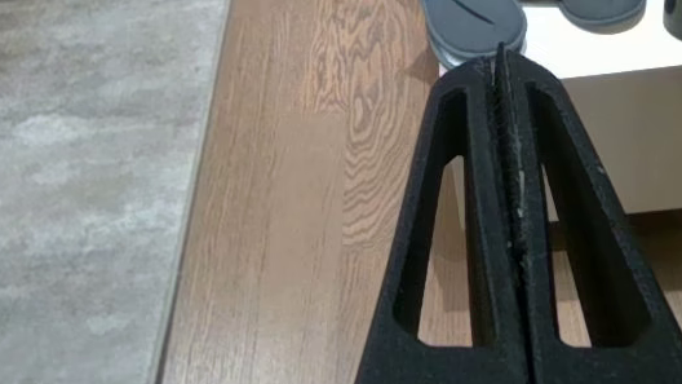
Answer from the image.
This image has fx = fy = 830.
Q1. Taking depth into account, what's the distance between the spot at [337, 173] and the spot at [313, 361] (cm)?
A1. Roughly 34.8 centimetres in a straight line.

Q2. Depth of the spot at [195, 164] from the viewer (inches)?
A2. 60.3 inches or so.

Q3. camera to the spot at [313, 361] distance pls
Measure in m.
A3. Around 1.256 metres.

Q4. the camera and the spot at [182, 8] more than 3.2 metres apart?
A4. no

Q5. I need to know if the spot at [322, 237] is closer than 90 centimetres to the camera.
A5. no

